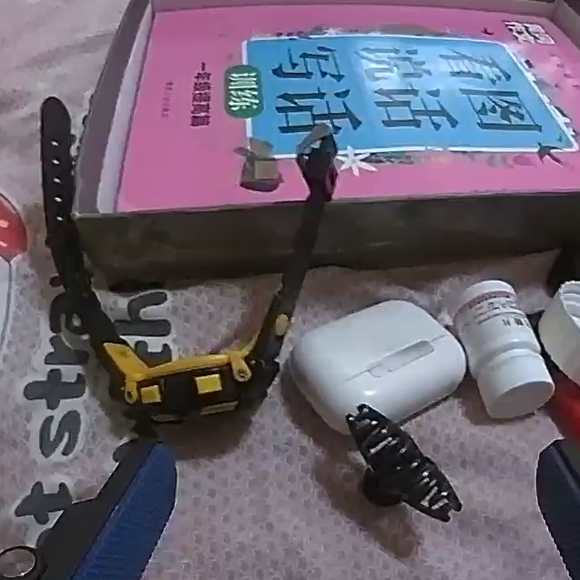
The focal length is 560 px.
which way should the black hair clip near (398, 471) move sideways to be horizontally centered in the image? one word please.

left

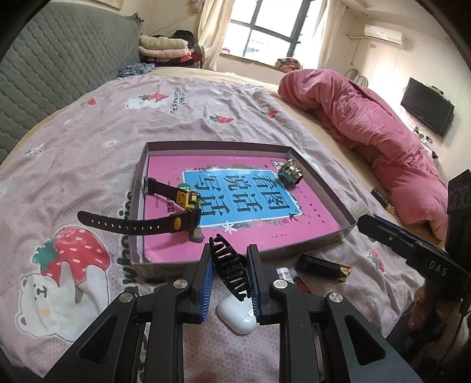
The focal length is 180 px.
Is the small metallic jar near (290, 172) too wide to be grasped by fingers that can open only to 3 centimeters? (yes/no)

Yes.

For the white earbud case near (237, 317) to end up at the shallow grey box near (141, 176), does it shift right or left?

left

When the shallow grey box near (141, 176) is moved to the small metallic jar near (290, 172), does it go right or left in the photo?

right

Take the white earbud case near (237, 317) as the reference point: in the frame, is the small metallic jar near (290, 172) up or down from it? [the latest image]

up

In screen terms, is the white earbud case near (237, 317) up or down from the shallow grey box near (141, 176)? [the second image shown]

down

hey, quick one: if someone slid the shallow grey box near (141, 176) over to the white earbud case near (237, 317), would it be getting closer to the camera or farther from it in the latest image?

closer

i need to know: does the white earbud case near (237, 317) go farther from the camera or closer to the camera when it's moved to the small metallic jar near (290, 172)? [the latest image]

farther

